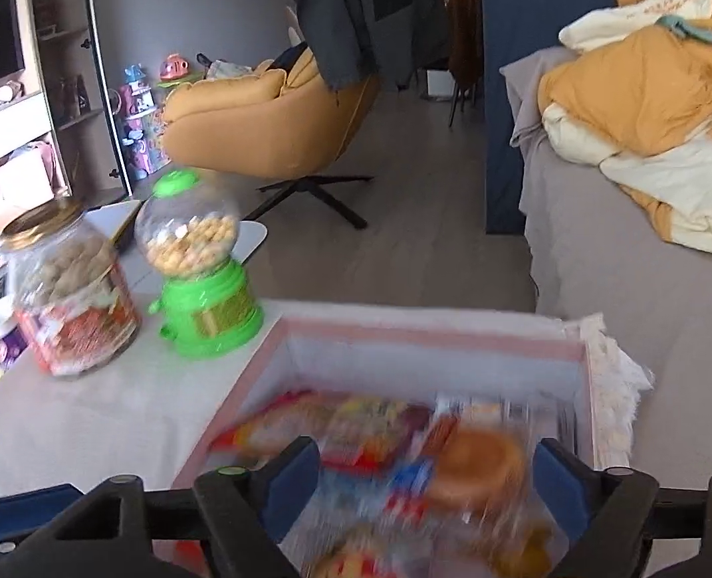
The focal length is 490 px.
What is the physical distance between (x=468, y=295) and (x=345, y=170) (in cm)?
122.4

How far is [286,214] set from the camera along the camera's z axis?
78.98 inches

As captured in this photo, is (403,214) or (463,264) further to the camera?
(403,214)

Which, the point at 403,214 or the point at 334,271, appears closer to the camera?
the point at 334,271

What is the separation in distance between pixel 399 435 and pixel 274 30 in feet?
15.304

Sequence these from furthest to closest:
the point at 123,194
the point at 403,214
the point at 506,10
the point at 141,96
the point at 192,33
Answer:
1. the point at 192,33
2. the point at 141,96
3. the point at 123,194
4. the point at 403,214
5. the point at 506,10

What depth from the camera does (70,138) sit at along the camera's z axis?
222.0 cm

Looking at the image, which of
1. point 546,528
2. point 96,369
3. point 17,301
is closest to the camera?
point 546,528

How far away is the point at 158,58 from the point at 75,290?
126.52 inches

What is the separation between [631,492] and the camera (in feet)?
0.239

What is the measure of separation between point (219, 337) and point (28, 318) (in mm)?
181

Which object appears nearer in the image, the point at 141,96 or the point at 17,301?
the point at 17,301

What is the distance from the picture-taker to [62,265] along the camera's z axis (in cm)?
37.4

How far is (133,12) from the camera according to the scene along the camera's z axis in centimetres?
259.2

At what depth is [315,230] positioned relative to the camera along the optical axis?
1.847 meters

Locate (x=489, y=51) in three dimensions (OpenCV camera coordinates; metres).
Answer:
(0.379, -0.727, 1.339)

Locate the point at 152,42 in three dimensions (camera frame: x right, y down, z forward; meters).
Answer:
(-1.407, -1.654, 2.839)

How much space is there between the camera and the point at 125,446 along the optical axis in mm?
327

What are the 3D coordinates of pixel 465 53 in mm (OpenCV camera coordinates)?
(549, -1279, 2409)

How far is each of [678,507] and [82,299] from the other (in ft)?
1.417

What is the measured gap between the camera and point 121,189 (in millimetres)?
2554

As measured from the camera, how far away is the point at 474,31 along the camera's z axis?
89.97 inches

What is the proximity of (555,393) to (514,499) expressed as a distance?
8.7cm
